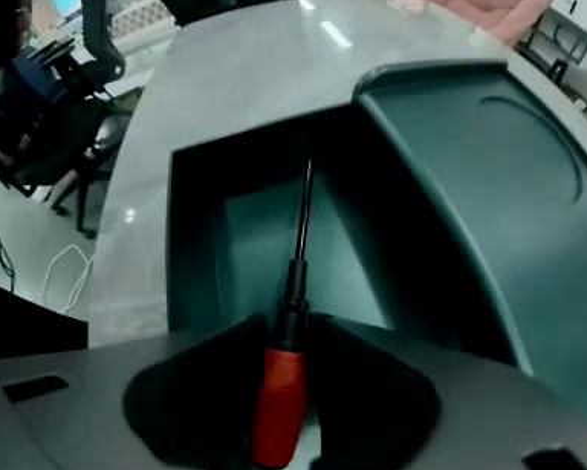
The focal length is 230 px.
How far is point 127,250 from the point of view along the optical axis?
16.3 centimetres

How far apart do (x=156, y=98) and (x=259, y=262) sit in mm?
264

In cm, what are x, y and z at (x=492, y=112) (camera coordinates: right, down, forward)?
(12.1, -6.9, 10.1)

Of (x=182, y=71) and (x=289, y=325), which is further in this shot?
(x=182, y=71)

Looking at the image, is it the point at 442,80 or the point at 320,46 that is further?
the point at 320,46

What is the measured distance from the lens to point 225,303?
0.146 m

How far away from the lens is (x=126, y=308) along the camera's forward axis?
0.480 feet

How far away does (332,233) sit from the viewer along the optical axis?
156 millimetres

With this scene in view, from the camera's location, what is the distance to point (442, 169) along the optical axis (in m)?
0.090

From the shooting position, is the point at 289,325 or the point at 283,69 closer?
the point at 289,325

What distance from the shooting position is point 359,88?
109mm

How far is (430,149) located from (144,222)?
205mm

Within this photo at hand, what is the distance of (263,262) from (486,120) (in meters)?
0.163

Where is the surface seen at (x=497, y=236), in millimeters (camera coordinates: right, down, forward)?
(83, 3, 77)

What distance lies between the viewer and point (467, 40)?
260 mm

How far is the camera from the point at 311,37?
10.63 inches

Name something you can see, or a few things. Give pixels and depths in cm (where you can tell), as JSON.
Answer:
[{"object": "screwdriver", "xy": [277, 391], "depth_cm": 9.8}, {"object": "box", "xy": [518, 230]}]

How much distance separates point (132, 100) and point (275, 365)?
2116mm
